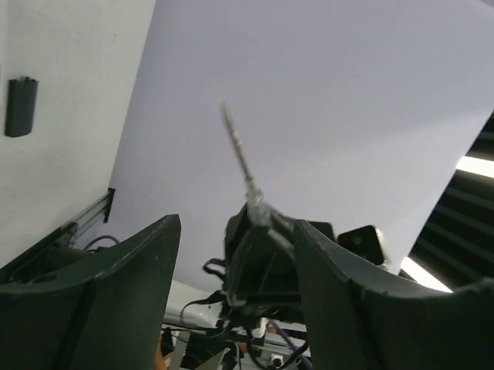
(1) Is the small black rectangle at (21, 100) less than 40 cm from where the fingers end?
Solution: Yes
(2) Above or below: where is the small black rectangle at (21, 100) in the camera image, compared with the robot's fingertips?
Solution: Above
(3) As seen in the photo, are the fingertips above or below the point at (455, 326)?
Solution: Above
